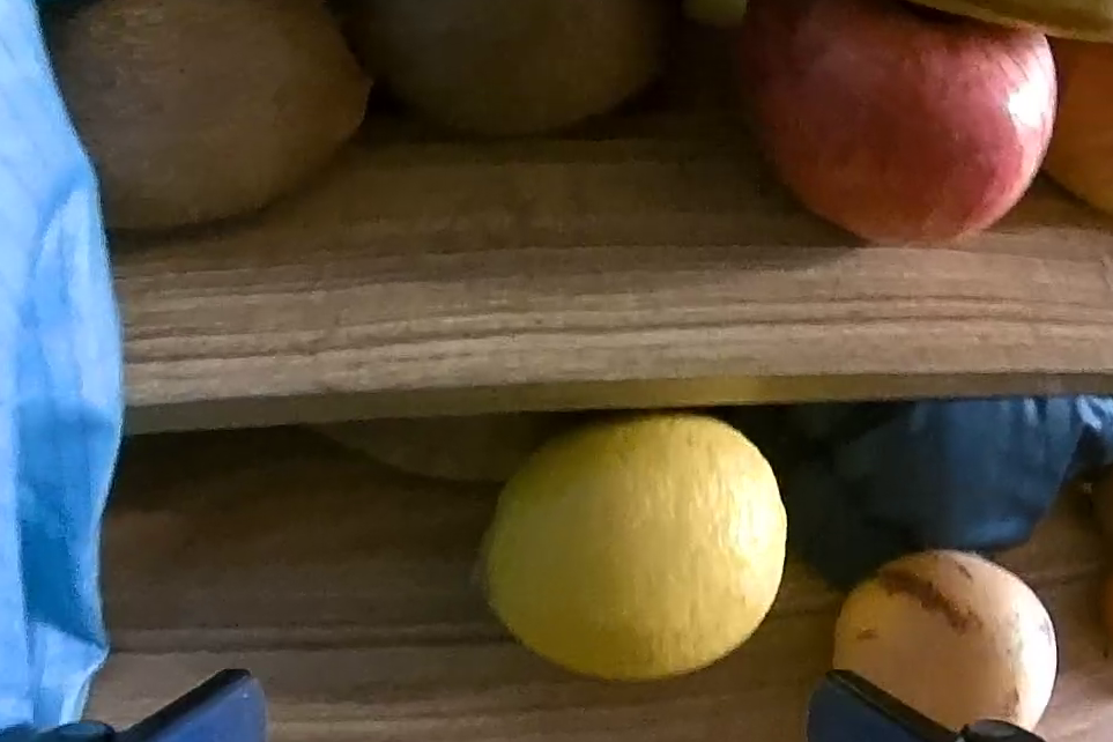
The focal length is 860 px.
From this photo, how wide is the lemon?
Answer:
6.0 centimetres
